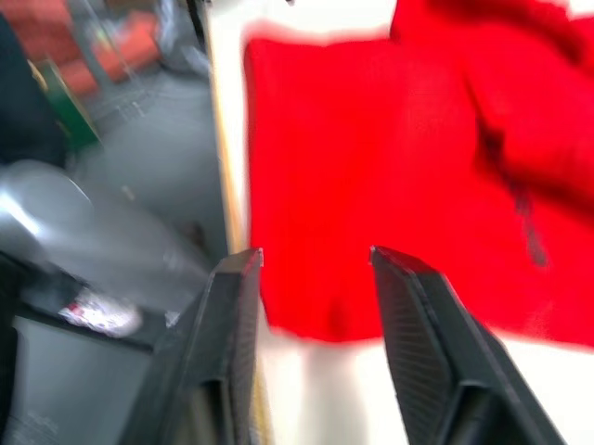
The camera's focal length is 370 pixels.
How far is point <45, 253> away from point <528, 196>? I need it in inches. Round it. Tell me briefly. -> Around 14 inches, point to point.
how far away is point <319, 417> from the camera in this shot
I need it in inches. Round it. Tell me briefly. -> It's roughly 4 inches from the lens.
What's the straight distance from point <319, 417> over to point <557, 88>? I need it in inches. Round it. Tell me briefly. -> 8 inches or so.
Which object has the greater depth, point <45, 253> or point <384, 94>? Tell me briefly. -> Point <45, 253> is farther.
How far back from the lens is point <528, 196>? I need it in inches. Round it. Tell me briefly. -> Depth: 6 inches.
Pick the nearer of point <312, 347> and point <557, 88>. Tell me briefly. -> point <312, 347>
